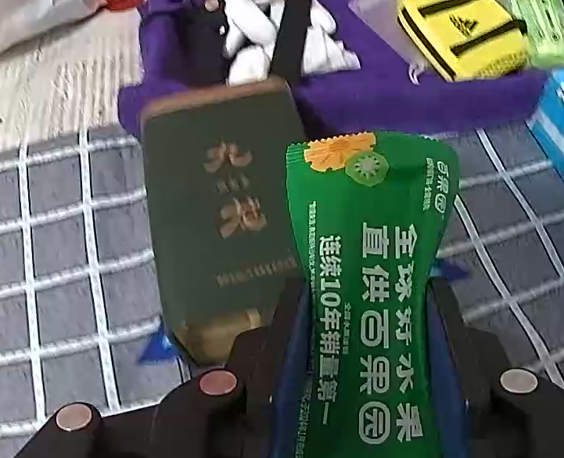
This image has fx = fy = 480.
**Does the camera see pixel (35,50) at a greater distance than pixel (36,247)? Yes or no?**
yes

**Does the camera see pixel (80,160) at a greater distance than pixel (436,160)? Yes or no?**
yes

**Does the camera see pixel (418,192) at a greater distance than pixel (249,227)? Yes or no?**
no

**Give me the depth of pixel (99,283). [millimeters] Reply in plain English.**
Roughly 245 millimeters.

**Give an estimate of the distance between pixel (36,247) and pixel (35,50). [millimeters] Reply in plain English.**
The distance is about 205 millimeters.

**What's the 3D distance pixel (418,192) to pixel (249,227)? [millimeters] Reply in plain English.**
It's about 84 millimeters.

